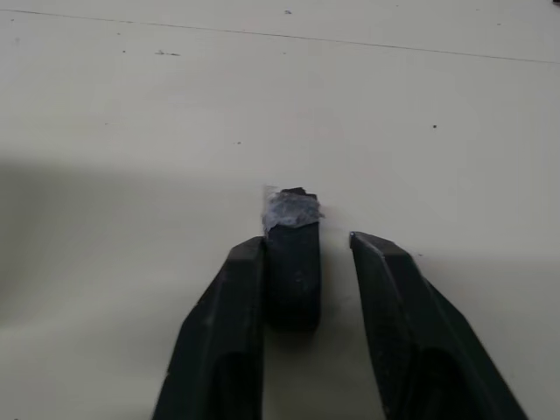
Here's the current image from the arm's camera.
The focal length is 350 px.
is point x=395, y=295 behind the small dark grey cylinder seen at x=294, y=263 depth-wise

No.

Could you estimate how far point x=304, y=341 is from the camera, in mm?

93 mm.

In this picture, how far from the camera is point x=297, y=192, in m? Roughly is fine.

0.10 m.

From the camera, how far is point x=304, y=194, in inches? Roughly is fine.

4 in.

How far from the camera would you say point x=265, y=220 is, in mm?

98 mm.

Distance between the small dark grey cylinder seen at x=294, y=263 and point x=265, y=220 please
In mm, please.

16 mm.

